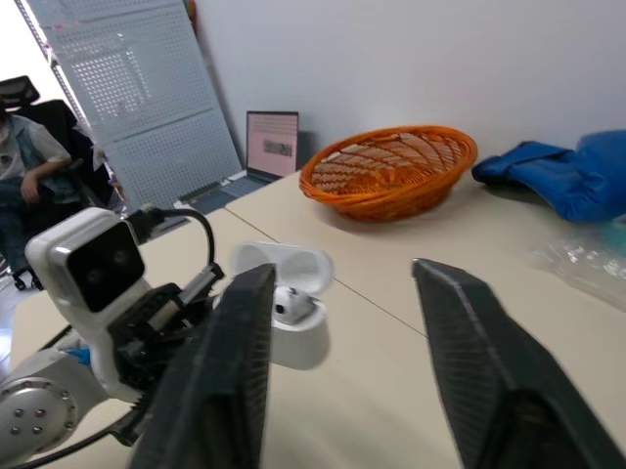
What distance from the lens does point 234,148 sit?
5.029ft

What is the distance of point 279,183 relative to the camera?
795mm

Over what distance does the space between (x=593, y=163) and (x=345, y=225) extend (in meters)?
0.319

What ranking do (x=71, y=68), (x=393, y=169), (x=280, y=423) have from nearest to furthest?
(x=280, y=423) → (x=393, y=169) → (x=71, y=68)

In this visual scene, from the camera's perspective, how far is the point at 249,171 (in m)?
1.277

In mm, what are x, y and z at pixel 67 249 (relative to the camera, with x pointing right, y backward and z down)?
(-123, -189, 6)

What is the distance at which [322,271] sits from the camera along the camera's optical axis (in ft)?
0.598

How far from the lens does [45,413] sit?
0.230 metres

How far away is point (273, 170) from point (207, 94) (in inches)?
19.90

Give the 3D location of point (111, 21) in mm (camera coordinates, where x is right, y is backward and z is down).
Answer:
(-650, -1209, -690)

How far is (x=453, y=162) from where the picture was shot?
2.039ft

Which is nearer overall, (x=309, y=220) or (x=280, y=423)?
(x=280, y=423)

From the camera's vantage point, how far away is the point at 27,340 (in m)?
0.515

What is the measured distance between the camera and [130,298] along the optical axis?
0.748 ft

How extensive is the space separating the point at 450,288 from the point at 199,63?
1511 millimetres

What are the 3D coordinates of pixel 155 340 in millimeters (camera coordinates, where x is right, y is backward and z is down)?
(-94, -224, 61)

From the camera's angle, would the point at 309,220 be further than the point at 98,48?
No

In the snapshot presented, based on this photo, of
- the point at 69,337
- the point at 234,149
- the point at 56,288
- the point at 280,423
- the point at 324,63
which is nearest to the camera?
the point at 56,288

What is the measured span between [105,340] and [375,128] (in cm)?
74.9

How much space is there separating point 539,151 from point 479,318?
569mm

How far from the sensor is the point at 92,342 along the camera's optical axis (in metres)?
0.219

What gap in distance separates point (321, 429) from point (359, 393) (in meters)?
0.046

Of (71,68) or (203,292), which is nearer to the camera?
(203,292)
